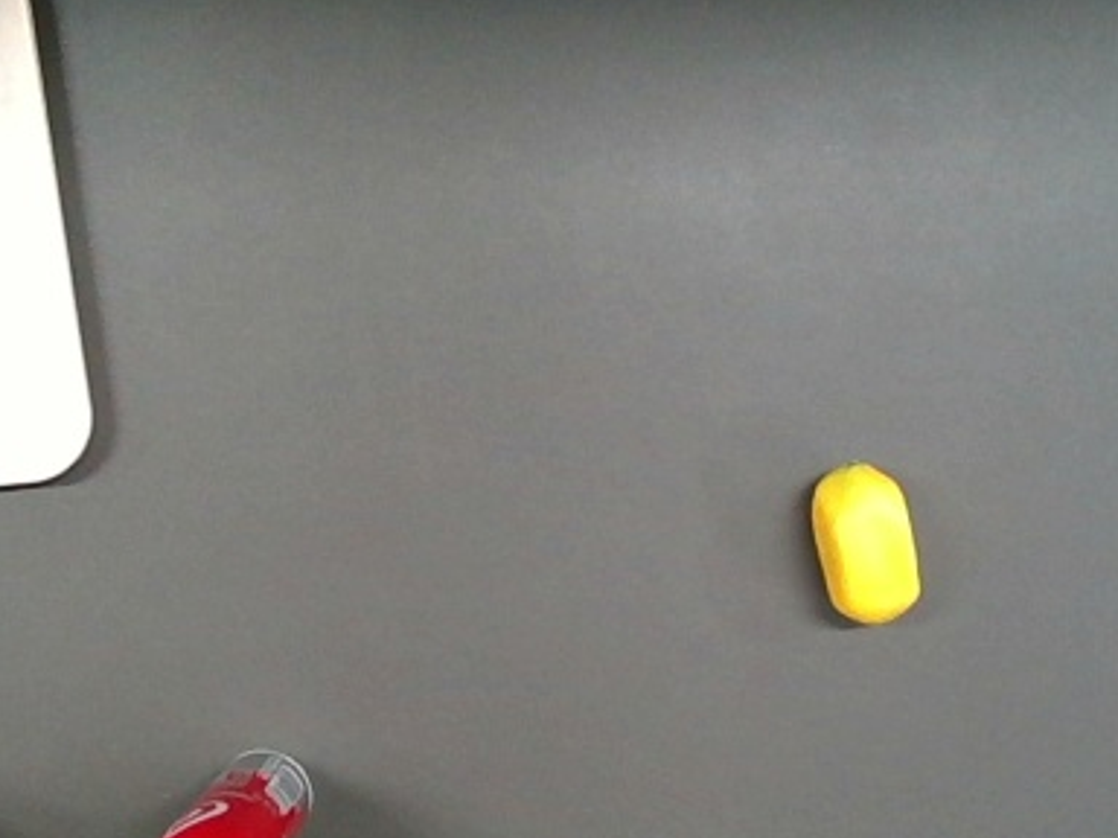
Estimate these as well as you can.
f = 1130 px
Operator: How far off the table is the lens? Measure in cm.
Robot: It's 59.6 cm up.
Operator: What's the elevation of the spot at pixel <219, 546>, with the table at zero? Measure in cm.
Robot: Its height is 0.0 cm.
